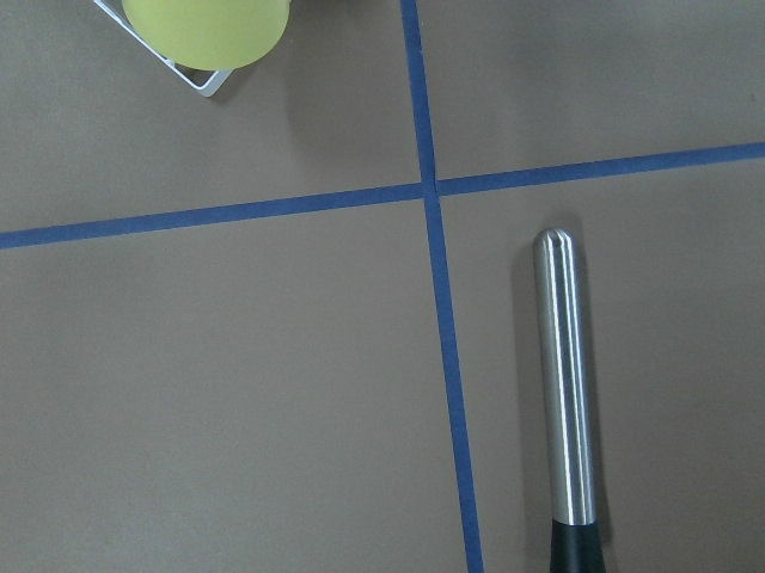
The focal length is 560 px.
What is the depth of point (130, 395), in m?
0.345
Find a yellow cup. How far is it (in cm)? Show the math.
Pixel: (203, 35)
Opposite edges: (140, 35), (281, 35)
Size in pixels = 281 - 140 = 141 px
True size ≈ 6.2 cm
Distance from the camera = focal length × true size / size in pixels = 560 × 6.2 / 141 = 24.6 cm
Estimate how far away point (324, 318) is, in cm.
34.4
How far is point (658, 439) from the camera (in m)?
0.347
